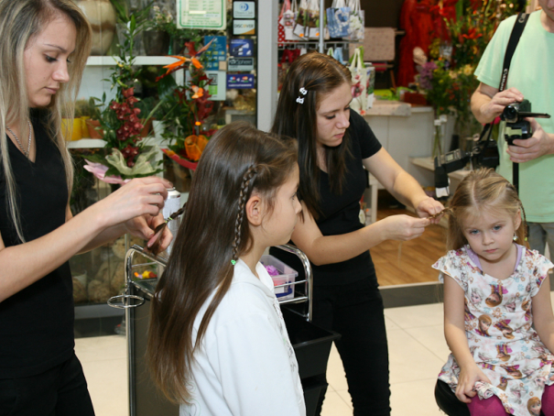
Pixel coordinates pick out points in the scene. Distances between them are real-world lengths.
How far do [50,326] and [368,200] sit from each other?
4.52 metres

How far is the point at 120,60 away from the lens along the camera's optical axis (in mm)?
3416

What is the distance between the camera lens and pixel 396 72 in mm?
7795

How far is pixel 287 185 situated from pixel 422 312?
9.40ft

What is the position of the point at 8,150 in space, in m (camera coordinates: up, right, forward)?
(0.12, -0.56, 1.29)

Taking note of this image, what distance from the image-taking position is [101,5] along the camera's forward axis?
339cm

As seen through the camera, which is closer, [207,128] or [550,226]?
[550,226]

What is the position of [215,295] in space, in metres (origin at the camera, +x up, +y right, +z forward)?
(-0.17, -0.12, 1.18)

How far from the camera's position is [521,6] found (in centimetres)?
624

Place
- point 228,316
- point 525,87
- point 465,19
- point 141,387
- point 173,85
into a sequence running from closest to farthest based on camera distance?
1. point 228,316
2. point 141,387
3. point 525,87
4. point 173,85
5. point 465,19

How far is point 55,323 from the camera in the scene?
4.58ft

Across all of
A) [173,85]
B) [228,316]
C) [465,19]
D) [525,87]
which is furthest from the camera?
[465,19]

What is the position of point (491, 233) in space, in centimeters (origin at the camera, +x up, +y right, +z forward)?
(-8, 66, 190)

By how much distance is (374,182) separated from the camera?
18.7ft

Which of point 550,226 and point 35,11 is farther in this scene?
point 550,226

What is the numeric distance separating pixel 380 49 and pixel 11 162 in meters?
6.63

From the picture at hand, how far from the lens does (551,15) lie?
7.39ft

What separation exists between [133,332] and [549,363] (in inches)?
49.9

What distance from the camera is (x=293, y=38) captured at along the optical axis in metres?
4.10

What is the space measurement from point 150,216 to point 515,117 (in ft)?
4.62

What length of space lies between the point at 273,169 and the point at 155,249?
1.66ft

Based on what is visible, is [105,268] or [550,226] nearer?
[550,226]

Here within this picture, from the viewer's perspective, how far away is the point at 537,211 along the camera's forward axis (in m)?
2.40
